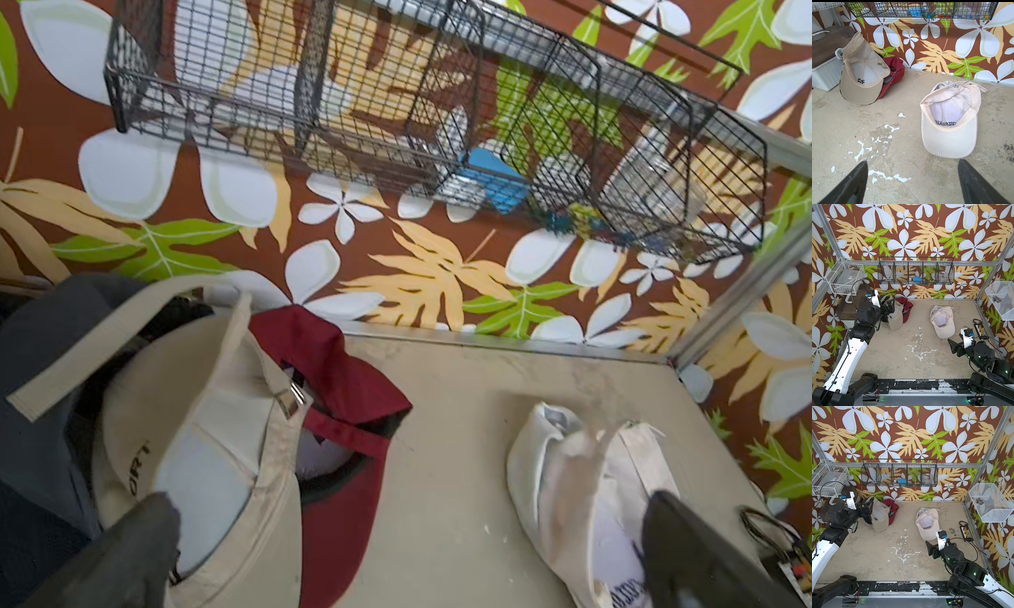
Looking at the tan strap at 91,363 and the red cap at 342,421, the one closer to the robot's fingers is the tan strap.
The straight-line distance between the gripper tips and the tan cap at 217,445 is 0.346m.
